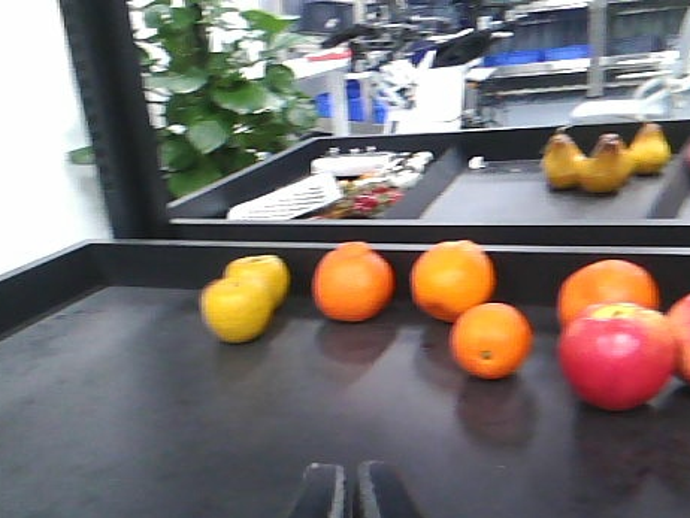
> Depth reading at the smooth yellow round fruit @ column 236, row 306?
87.8 cm
> How about the smooth yellow round fruit @ column 236, row 306, does it exceed 10 cm across?
no
